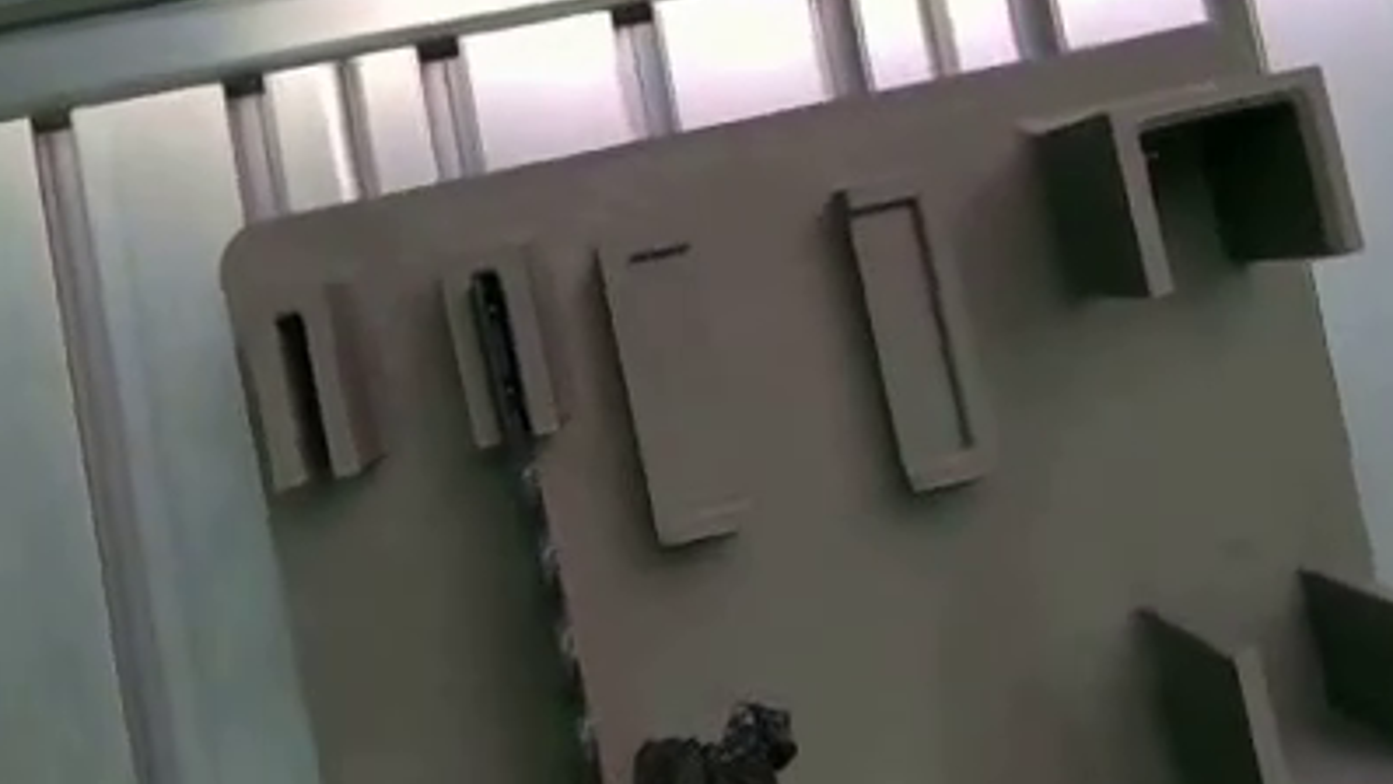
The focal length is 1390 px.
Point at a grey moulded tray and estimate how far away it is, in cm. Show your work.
Pixel: (904, 421)
Opposite edges: (317, 731), (1355, 514)
Span in pixels = sqrt((1355 - 317)^2 + (731 - 514)^2) = 1060 px
Actual span ≈ 20.6 cm
Depth = focal length * actual span / span in pixels = 1390 * 20.6 / 1060 = 27.0 cm
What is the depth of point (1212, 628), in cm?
26.6
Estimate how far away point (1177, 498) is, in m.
0.268
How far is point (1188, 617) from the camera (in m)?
0.266
